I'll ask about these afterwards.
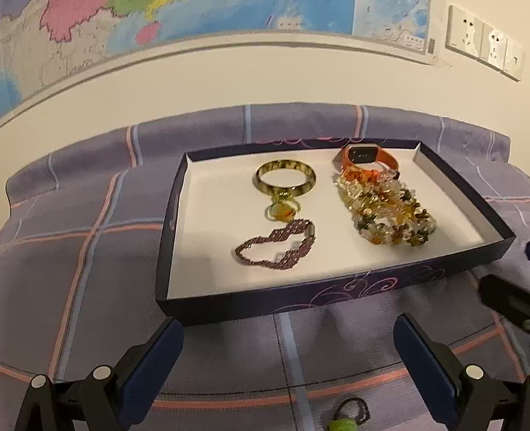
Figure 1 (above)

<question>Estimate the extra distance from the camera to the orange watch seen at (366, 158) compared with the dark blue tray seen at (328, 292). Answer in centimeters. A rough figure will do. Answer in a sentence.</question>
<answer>Relative to the dark blue tray seen at (328, 292), the orange watch seen at (366, 158) is further back by 15 centimeters.</answer>
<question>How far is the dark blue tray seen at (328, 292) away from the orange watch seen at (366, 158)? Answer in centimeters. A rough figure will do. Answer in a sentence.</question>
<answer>A string stretched from the dark blue tray seen at (328, 292) to the orange watch seen at (366, 158) would measure 20 centimeters.</answer>
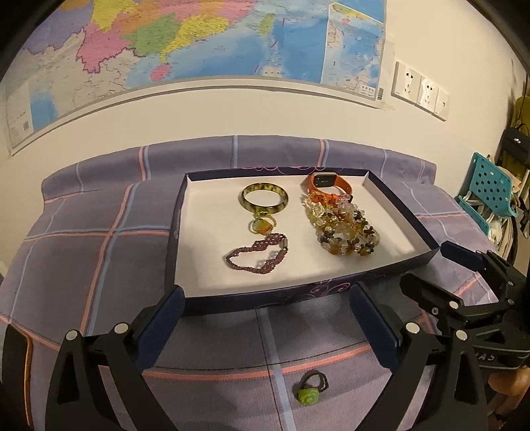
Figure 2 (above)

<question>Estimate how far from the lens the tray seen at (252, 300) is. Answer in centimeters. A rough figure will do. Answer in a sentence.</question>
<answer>The tray seen at (252, 300) is at a depth of 14 centimeters.</answer>
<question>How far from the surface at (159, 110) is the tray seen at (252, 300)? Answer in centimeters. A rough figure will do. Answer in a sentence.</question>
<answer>The tray seen at (252, 300) and the surface at (159, 110) are 34 centimeters apart.</answer>
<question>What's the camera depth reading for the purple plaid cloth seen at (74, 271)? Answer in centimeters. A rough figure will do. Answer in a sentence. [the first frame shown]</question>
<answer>Judging by eye, the purple plaid cloth seen at (74, 271) is 18 centimeters from the camera.</answer>
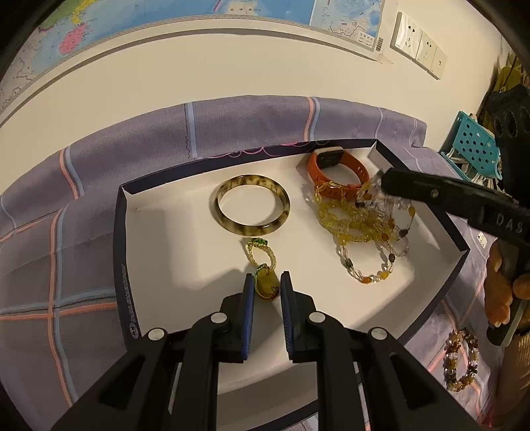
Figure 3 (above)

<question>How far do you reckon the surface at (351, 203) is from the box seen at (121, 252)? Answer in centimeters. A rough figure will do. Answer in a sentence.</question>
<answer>Taking depth into account, the surface at (351, 203) and the box seen at (121, 252) are 19 centimeters apart.</answer>
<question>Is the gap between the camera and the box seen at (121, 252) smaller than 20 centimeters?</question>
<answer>yes</answer>
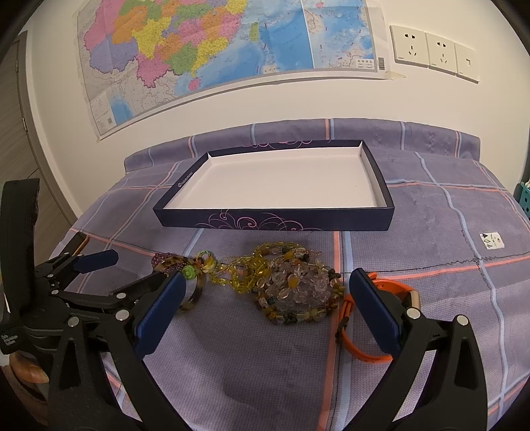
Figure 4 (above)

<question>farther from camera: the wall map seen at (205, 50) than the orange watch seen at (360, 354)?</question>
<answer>yes</answer>
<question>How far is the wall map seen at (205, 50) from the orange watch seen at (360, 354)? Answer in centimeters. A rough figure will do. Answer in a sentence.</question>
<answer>The straight-line distance between the wall map seen at (205, 50) and the orange watch seen at (360, 354) is 56 centimeters.</answer>
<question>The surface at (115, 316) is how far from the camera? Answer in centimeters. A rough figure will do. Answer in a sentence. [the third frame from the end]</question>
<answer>The distance from the camera to the surface at (115, 316) is 13 centimeters.</answer>
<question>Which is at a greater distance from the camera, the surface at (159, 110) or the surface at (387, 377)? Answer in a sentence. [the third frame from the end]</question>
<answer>Between the surface at (159, 110) and the surface at (387, 377), the object deeper in the scene is the surface at (159, 110).</answer>
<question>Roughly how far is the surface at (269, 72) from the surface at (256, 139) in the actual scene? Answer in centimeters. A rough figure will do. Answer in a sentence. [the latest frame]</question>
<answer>Taking depth into account, the surface at (269, 72) and the surface at (256, 139) are 16 centimeters apart.</answer>
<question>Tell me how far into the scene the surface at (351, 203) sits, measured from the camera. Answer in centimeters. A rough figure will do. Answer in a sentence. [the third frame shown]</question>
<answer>Judging by eye, the surface at (351, 203) is 18 centimeters from the camera.</answer>
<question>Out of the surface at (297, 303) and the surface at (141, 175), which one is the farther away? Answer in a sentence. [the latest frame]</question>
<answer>From the camera's viewpoint, the farther of the surface at (297, 303) and the surface at (141, 175) is the surface at (141, 175).</answer>
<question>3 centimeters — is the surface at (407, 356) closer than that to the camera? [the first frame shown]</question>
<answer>no</answer>
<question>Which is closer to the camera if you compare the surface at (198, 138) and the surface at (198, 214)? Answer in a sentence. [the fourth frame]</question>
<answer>The surface at (198, 138) and the surface at (198, 214) differ in depth, and the closer of them is the surface at (198, 214).</answer>
